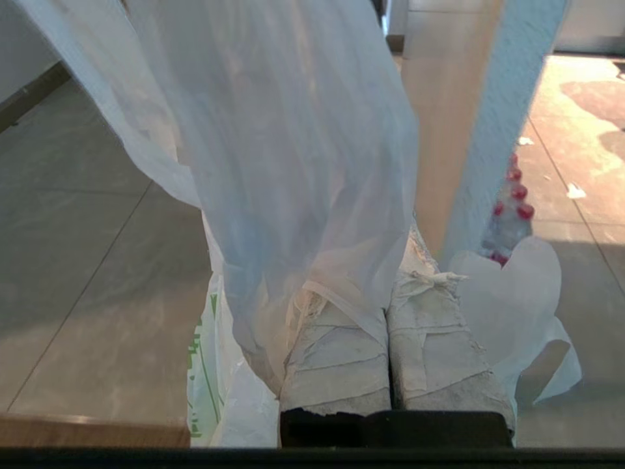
Looking at this photo, what's the depth of the spot at pixel column 564, row 58 (cm)? Roughly is fine. Format: JSON
Answer: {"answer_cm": 196}
Find how much deeper the spot at pixel column 86, row 108 is than the spot at pixel column 21, row 283 in this image. I need it in cm. Roughly is fine. Format: JSON
Answer: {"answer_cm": 59}
The spot at pixel column 620, row 249 and the spot at pixel column 53, row 325: which is further from the camera? Format: JSON
Answer: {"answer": "spot at pixel column 620, row 249"}
Report the depth value at the spot at pixel column 136, row 326. I need it in cm. Roughly is fine. Format: JSON
Answer: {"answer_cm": 88}
